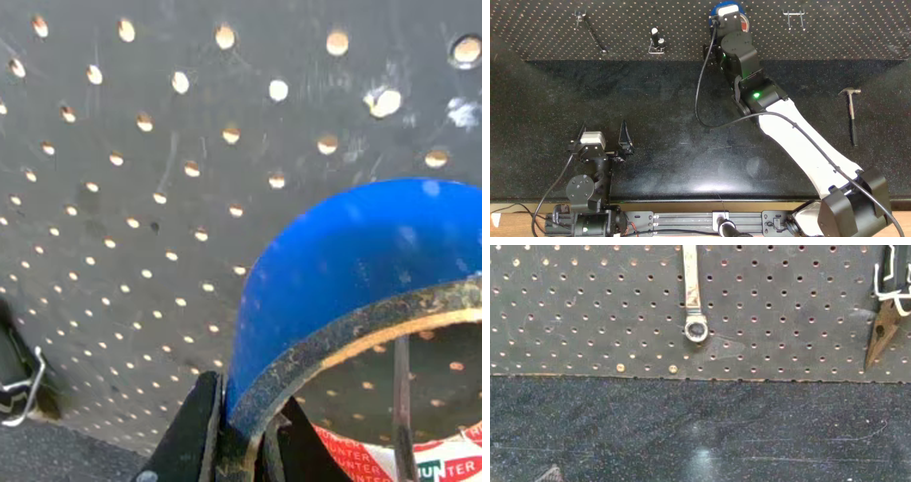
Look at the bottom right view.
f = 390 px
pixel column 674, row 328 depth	367 millimetres.
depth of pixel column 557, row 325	382 millimetres.
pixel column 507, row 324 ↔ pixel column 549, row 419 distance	104 millimetres.
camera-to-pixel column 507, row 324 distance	389 millimetres.
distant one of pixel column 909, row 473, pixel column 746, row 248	Pixel column 746, row 248.
